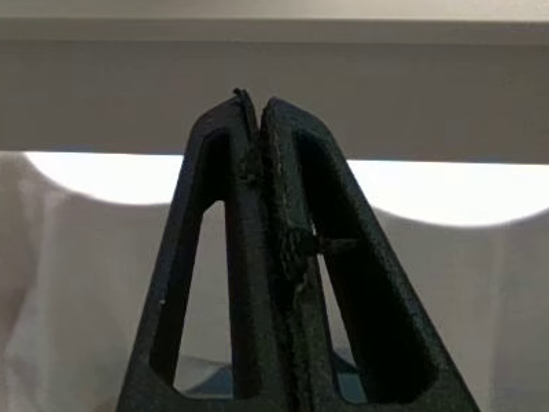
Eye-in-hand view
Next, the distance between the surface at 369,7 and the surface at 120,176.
Somewhere around 33.4 cm.
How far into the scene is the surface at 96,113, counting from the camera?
I'd say 50.3 cm.
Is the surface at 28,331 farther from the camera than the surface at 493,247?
Yes
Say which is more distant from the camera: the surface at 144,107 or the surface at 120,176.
The surface at 120,176 sits farther back.
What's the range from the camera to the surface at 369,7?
Its depth is about 46.0 cm.
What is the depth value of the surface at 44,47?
Looks like 46.7 cm.
